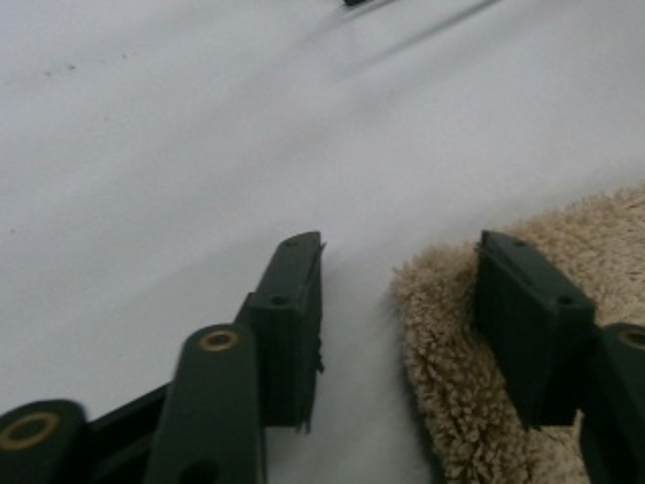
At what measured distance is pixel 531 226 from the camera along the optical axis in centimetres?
11.1

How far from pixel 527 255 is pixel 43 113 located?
0.434 ft

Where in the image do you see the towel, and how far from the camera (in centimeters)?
(635,243), 10.6 centimeters

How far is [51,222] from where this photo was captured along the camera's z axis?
0.12m

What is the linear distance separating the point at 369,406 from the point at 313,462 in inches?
0.70

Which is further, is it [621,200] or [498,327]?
[621,200]

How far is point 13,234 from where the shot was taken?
0.371ft

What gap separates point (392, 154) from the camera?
0.14 metres

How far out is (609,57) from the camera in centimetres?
16.6

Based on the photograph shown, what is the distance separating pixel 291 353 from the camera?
7.1cm

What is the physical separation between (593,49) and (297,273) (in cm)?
16.6

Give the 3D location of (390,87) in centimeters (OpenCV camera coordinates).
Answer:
(2.3, -5.2, 14.6)

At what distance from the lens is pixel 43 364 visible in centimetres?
10.2

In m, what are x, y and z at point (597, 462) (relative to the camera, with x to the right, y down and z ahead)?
(0.040, 0.032, 0.060)

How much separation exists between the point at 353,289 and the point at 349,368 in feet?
0.07

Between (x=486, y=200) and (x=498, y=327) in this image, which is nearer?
(x=498, y=327)

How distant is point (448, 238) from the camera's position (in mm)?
125

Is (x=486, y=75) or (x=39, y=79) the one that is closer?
(x=39, y=79)
